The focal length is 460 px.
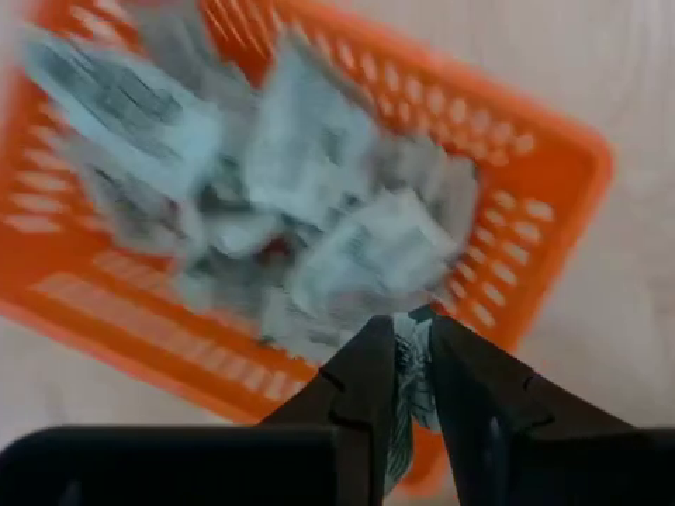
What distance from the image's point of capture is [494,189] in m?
0.151

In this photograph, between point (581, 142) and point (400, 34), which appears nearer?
point (581, 142)

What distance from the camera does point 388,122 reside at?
0.479 feet

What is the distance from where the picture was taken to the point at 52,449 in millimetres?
36

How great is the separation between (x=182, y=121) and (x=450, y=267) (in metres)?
0.096

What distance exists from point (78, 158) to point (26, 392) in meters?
0.132

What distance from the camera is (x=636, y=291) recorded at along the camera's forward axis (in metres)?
0.173

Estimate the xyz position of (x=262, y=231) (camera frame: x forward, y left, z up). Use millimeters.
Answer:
(144, 23, 7)

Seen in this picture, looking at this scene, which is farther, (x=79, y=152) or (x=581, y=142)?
(x=79, y=152)

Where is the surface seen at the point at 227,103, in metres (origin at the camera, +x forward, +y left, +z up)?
(0.139, 0.033, 0.045)

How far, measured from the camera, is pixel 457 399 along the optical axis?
0.082 meters

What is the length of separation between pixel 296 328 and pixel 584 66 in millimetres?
141

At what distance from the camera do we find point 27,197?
14.0cm

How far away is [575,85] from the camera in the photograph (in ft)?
0.535

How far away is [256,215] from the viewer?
0.474 ft

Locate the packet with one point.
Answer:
(404,356)

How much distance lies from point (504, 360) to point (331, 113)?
0.300 ft
